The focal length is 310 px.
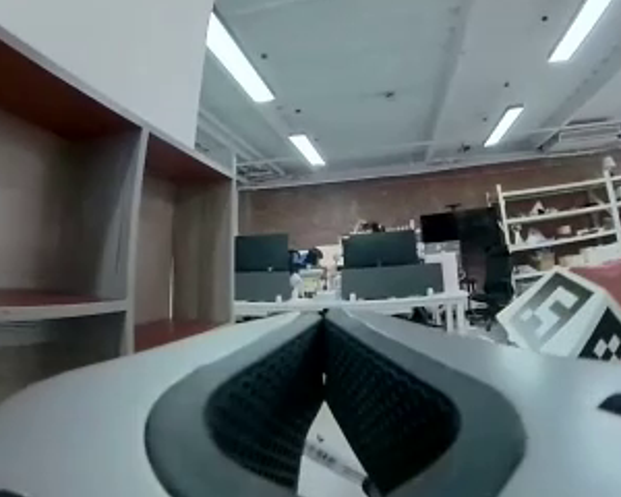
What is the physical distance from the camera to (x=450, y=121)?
386.7 centimetres

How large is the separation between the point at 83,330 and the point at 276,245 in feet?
8.18

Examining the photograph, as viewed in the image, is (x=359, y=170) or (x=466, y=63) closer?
(x=466, y=63)

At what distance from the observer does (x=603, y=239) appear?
4.00 meters

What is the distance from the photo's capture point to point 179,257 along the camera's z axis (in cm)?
60.5

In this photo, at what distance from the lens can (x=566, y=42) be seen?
5.251 feet

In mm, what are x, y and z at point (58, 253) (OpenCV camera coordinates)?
(-332, 23, 360)

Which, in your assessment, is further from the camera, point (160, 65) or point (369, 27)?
point (369, 27)

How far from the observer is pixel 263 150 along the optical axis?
440.8cm

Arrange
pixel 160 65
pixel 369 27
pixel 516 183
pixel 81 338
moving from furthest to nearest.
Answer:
pixel 516 183 > pixel 369 27 > pixel 160 65 > pixel 81 338

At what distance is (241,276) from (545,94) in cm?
427.3

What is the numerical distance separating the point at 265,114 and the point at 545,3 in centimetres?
305.5

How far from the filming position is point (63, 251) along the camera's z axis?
0.36 metres

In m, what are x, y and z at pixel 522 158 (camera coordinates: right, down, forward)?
(3.647, -1.378, 4.529)

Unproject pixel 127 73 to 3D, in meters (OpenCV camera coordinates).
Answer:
(-0.352, -0.310, 0.474)

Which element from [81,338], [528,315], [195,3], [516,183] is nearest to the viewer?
[528,315]

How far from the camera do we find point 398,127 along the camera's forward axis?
4022 mm

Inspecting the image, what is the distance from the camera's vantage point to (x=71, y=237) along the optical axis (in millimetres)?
360

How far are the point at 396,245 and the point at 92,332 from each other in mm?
2389

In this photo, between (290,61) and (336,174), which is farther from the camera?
(336,174)

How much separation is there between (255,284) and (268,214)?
8.351ft

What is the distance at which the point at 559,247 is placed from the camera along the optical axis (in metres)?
4.19

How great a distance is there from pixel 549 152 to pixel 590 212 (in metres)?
1.25
